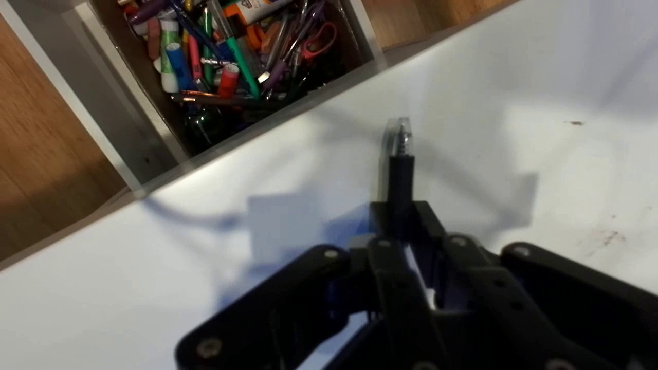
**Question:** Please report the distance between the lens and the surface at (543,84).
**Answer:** around 0.170 m

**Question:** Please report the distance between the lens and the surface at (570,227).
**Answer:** around 0.193 m

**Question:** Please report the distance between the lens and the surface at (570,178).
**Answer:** around 0.185 m

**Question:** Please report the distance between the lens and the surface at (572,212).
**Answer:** around 0.191 m

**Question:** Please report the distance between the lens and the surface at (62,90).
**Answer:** around 0.376 m

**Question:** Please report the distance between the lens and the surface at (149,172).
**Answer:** around 0.450 m

